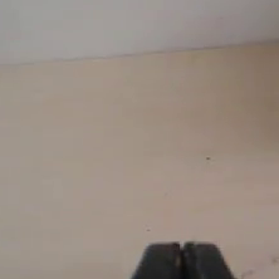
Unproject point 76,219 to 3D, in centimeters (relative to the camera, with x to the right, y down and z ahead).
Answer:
(-4.6, 5.8, 45.8)

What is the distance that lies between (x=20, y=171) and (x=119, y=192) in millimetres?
100

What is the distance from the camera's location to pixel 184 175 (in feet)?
1.584

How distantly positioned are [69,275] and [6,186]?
0.423 ft

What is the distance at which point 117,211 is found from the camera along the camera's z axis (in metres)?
0.457

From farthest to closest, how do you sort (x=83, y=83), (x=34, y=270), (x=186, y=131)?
(x=83, y=83) → (x=186, y=131) → (x=34, y=270)

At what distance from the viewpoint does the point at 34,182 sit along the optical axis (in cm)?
50.9

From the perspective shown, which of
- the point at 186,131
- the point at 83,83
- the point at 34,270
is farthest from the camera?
the point at 83,83

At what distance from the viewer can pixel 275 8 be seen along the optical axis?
0.642 m

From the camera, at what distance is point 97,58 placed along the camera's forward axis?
0.704 m

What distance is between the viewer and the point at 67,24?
684 millimetres

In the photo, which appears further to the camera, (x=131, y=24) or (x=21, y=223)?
(x=131, y=24)

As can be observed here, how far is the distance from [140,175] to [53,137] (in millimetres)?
111

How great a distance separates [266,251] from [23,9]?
41.4 cm

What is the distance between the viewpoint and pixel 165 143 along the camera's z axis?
0.527 m

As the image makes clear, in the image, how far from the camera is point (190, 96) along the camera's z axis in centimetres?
59.1

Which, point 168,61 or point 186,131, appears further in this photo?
point 168,61

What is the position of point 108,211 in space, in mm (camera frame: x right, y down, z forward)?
(-22, 53, 459)

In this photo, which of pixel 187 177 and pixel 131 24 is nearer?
pixel 187 177

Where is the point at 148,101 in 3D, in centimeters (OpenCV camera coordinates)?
(0.9, -3.7, 59.7)

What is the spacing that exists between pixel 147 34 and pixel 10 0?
15.2 cm

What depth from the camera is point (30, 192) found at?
0.498m

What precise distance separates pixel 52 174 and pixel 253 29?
0.283 m
